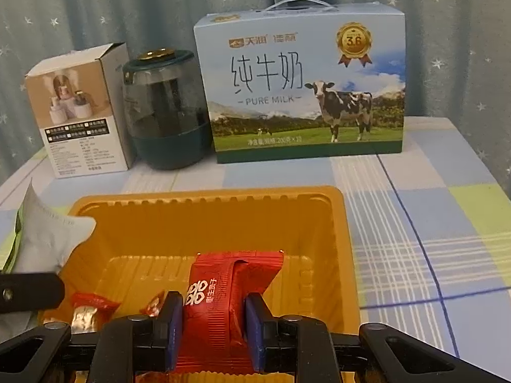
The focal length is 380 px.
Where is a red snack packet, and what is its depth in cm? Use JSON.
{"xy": [230, 291], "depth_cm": 13.9}
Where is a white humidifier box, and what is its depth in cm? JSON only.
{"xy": [81, 112], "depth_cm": 52.4}
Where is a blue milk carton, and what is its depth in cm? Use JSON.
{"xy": [303, 90], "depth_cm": 46.7}
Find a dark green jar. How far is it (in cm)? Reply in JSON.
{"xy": [167, 110], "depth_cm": 49.4}
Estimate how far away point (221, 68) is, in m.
0.466
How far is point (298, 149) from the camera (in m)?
0.516
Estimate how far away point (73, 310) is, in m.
0.314
